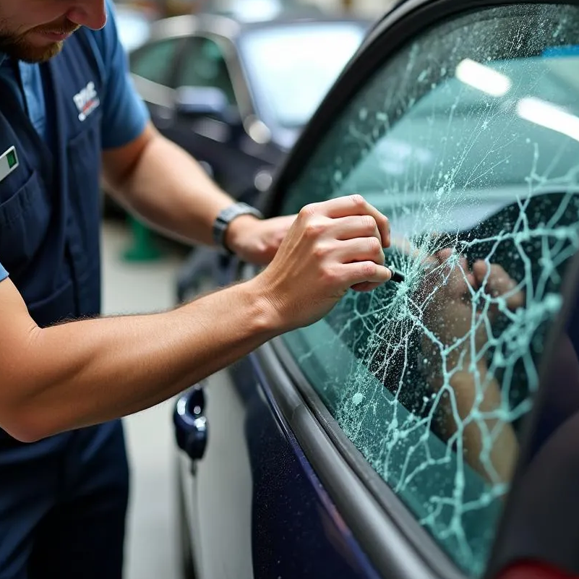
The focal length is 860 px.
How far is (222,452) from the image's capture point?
4.19 ft

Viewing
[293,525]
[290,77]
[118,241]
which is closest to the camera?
[293,525]

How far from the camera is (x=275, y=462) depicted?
40.6 inches

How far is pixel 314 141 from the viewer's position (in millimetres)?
1528

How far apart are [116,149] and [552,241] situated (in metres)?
1.14

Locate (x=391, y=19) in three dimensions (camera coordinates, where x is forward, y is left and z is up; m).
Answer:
(1.27, -0.15, 0.40)

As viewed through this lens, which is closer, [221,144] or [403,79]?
[403,79]

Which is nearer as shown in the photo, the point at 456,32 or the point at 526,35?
the point at 526,35

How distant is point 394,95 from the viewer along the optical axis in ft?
4.29

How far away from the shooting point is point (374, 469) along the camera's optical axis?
88cm

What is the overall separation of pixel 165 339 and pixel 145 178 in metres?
0.75

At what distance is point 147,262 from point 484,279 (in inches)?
189

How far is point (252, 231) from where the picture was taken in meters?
1.47

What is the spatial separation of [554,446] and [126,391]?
56 centimetres

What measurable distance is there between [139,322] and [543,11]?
571 millimetres

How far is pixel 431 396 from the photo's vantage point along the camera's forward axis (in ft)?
2.83

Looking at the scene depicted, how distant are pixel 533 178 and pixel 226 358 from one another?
413mm

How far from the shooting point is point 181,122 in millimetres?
4356

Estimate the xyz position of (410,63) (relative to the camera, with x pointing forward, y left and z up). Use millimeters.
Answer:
(1261, -177, 330)

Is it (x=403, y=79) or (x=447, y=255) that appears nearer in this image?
(x=447, y=255)

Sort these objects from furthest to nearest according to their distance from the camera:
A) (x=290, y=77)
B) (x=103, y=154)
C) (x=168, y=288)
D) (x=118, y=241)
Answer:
(x=118, y=241), (x=168, y=288), (x=290, y=77), (x=103, y=154)

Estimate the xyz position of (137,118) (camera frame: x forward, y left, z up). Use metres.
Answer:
(1.67, 0.30, 0.33)

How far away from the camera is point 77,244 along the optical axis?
4.62ft
